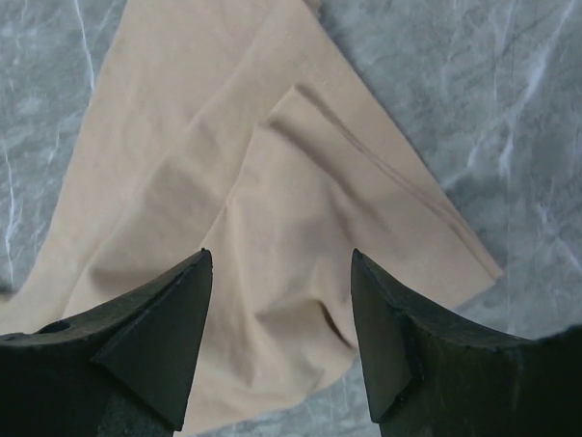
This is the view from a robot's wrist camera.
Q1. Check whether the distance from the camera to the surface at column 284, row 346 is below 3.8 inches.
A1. nope

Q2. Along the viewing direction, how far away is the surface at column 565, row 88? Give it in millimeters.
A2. Around 178 millimeters.

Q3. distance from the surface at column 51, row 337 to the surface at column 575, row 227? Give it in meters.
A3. About 0.22 meters apart.

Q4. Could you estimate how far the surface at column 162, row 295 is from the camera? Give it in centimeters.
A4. Roughly 10 centimeters from the viewpoint.

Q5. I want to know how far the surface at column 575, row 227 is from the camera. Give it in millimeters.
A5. The surface at column 575, row 227 sits about 187 millimeters away.

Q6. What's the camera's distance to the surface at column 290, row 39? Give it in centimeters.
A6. I'd say 20 centimeters.

